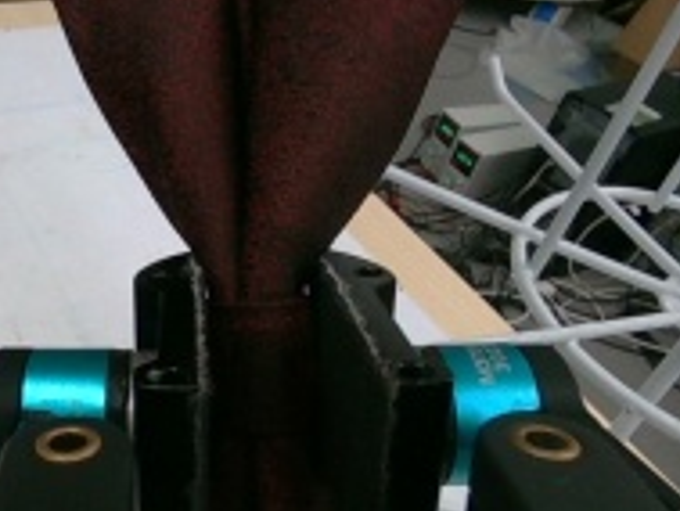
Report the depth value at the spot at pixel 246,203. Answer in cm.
Roughly 10.0 cm
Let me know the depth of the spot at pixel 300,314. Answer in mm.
Roughly 102 mm
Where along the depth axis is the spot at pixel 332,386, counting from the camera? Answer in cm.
Roughly 9.4 cm
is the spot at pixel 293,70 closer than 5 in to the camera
Yes
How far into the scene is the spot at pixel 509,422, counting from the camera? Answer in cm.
Roughly 7.5 cm
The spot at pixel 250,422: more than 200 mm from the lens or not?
No
